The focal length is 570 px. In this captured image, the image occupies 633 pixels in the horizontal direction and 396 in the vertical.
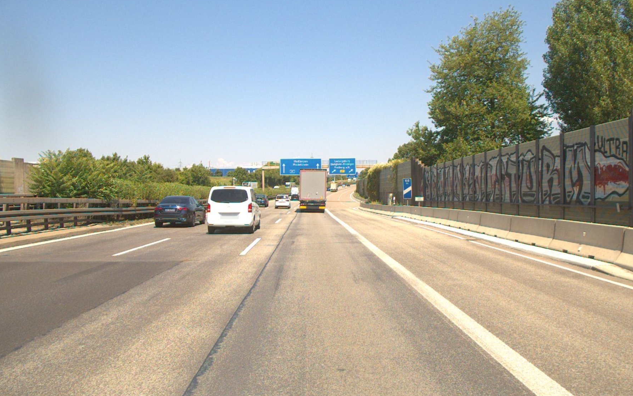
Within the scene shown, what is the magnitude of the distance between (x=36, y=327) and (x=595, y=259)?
461 inches

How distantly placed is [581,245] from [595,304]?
643cm

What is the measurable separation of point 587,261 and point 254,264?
7583mm

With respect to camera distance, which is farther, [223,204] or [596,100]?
[596,100]

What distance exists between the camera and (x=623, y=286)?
10.2 meters

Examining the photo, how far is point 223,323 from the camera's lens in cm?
702

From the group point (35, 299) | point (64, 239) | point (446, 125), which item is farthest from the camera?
point (446, 125)

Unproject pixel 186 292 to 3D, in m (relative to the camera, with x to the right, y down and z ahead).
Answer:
(-2.11, 1.45, 9.35)

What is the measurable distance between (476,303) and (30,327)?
19.7ft

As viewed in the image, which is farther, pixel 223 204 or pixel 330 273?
pixel 223 204

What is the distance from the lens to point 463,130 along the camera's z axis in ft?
137

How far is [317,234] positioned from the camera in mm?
23254

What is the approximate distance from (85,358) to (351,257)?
31.2 ft

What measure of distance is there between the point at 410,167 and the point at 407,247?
32.2 metres

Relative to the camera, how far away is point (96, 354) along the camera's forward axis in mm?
5682

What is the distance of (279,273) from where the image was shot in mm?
11766

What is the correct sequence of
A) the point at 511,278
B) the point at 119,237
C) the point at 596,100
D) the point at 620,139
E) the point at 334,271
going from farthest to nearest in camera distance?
the point at 596,100 → the point at 119,237 → the point at 620,139 → the point at 334,271 → the point at 511,278

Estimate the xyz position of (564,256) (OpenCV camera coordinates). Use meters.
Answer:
(6.15, 1.39, 14.14)

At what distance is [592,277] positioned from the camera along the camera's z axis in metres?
11.2

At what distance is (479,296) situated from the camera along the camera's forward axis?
9.15 metres

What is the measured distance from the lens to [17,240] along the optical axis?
59.1 ft

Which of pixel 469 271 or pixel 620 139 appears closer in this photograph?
pixel 469 271

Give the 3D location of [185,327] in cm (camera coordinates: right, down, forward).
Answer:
(-158, 149, 697)
